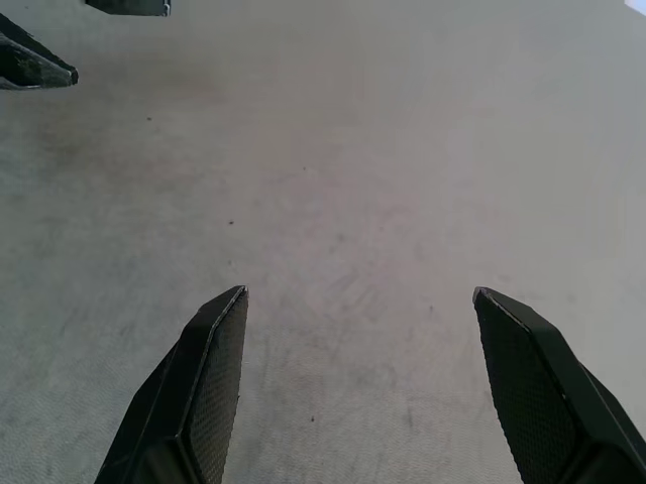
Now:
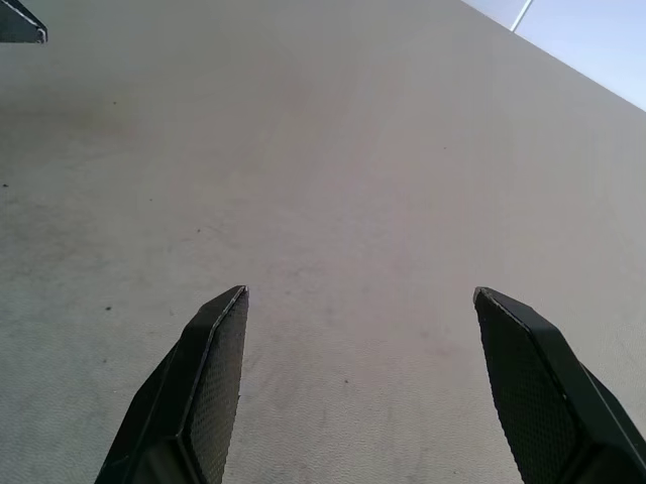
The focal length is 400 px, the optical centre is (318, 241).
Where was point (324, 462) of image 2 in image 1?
[407, 371]
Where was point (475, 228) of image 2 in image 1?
[565, 191]
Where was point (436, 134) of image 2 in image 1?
[529, 100]
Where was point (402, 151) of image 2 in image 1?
[492, 114]
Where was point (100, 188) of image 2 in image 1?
[218, 128]
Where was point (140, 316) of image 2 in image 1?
[253, 234]
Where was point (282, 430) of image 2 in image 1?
[371, 340]
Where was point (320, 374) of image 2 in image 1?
[406, 300]
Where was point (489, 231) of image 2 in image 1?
[578, 195]
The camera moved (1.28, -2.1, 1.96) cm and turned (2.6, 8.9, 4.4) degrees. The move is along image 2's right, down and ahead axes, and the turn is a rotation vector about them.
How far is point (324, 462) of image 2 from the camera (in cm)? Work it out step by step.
Same point in image 1: (407, 371)
Lens distortion: small
With the camera's turn undone = (407, 371) rotated by (-2.6, -8.9, -4.4) degrees = (355, 383)
Parallax in y = 383 - 462 = -79 px
Pixels from centre = 383 - 241 = 142 px
Depth = (focal length * move down - pixels from centre * move ahead) / parallax = (400 * (-2.1) - 142 * 1.96) / (-79) = (-840 - 278.32) / (-79) = -1118.32 / (-79) = 14.2 cm
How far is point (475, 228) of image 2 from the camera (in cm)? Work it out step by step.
Same point in image 1: (565, 191)
Lens distortion: small
With the camera's turn undone = (565, 191) rotated by (-2.6, -8.9, -4.4) degrees = (482, 197)
Parallax in y = 197 - 228 = -31 px
Pixels from centre = 197 - 241 = -44 px
Depth = (focal length * move down - pixels from centre * move ahead) / parallax = (400 * (-2.1) - (-44) * 1.96) / (-31) = (-840 - (-86.24)) / (-31) = -753.76 / (-31) = 24.3 cm
